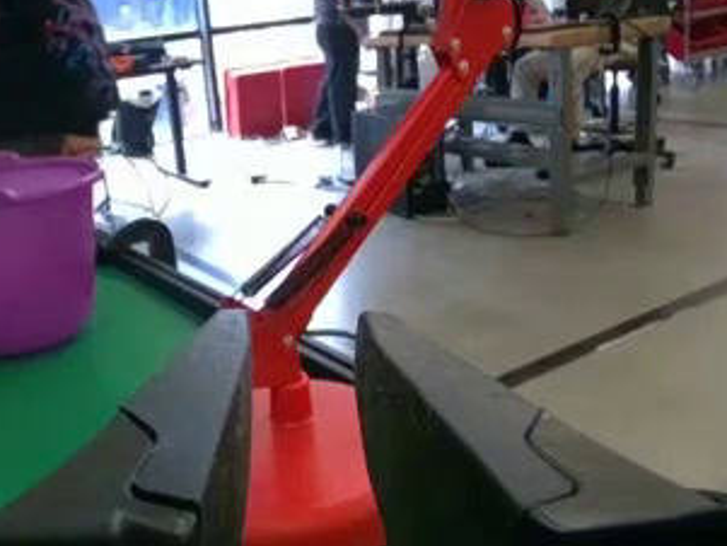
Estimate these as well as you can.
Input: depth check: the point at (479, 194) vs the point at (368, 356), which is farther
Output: The point at (479, 194) is further away.
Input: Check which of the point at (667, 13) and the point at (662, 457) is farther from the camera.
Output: The point at (667, 13).
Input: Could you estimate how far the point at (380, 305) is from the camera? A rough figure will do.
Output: It's about 2.9 m away.
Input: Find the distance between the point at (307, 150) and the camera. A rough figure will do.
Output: Somewhere near 5.2 m.
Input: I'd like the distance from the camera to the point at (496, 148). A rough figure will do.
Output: Approximately 3.9 m.
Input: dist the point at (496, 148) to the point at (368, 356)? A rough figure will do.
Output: ~3.9 m
